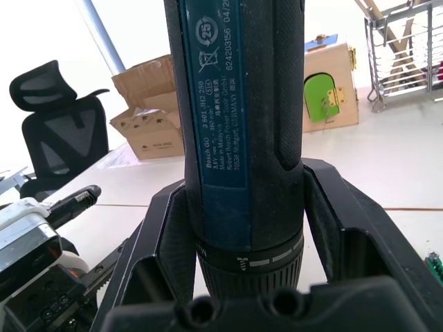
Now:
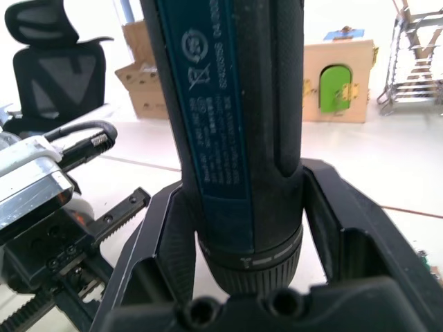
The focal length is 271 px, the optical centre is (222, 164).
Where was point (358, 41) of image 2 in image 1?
[332, 46]
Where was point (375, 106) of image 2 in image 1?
[367, 104]
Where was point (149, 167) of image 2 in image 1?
hidden
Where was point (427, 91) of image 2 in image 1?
[414, 81]
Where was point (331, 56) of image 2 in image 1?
[309, 66]
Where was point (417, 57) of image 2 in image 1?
[395, 51]
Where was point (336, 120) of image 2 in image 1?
[328, 127]
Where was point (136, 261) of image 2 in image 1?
on the gripper
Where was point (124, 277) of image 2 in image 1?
on the gripper
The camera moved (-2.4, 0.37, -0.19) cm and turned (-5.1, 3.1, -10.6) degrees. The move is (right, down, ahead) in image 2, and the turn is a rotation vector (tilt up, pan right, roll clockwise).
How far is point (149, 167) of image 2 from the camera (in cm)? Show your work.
Same point in image 1: hidden, so can't triangulate
Depth by eye: about 37.2 cm
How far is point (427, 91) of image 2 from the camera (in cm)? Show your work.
Same point in image 1: (414, 81)
Lens distortion: small
With the camera's turn undone = (414, 81) rotated by (5.1, -3.1, 10.6) degrees = (411, 93)
Shift in x = 411 - 427 = -16 px
Pixels from centre = 411 - 222 = 189 px
Depth = (focal length * move right - pixels from centre * move ahead) / shift = (271 * (-2.4) - 189 * (-0.19)) / (-16) = (-650.4 - (-35.91)) / (-16) = -614.49 / (-16) = 38.4 cm
